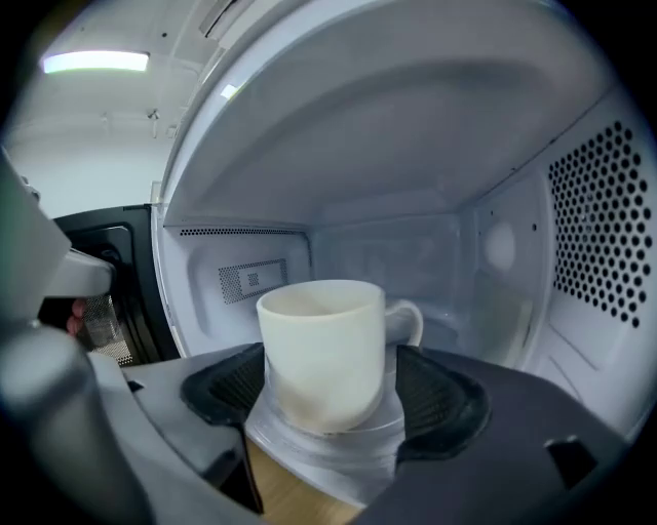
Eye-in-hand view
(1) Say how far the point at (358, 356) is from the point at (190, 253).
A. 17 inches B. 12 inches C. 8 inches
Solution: C
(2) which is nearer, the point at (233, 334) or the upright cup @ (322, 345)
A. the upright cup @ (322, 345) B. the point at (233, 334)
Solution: A
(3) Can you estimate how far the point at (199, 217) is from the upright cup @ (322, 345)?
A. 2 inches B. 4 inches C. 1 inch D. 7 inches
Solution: D
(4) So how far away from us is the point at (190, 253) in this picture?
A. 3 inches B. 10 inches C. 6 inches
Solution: C
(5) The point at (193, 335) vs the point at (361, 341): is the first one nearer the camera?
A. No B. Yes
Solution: A
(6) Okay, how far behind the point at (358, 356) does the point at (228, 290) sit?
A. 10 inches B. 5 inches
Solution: B
